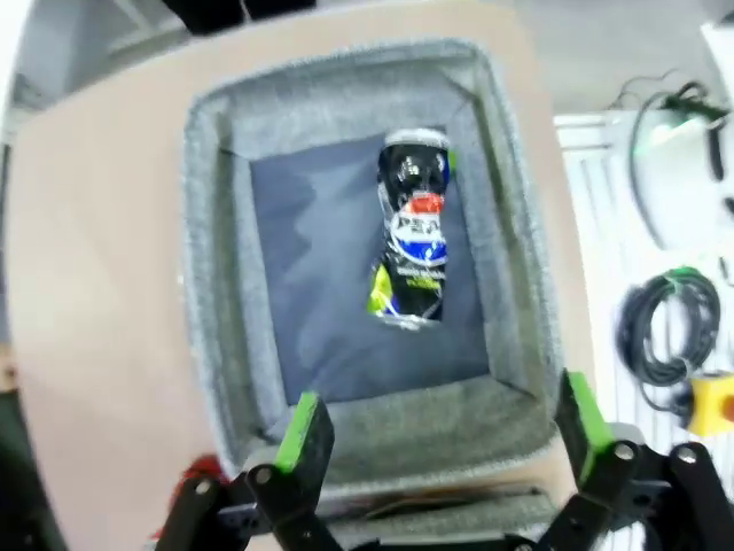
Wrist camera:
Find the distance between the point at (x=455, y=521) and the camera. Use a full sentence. In camera coordinates, the point at (x=455, y=521) has a depth of 0.246 meters.
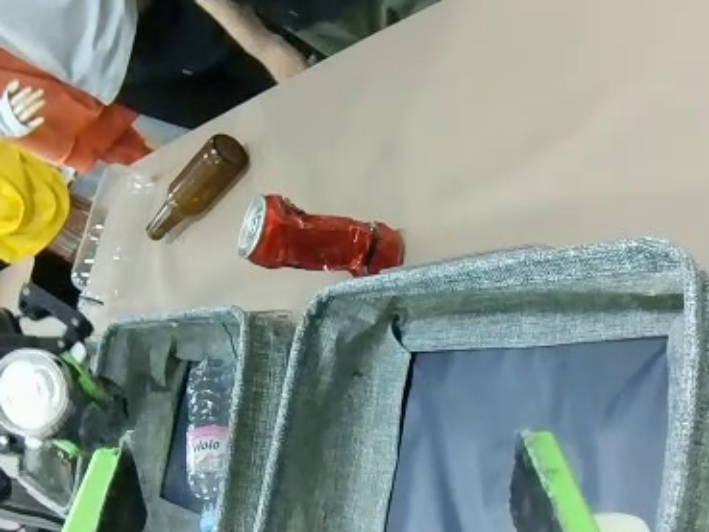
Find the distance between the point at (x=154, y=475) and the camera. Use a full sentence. In camera coordinates, the point at (x=154, y=475) has a depth of 0.724 meters.
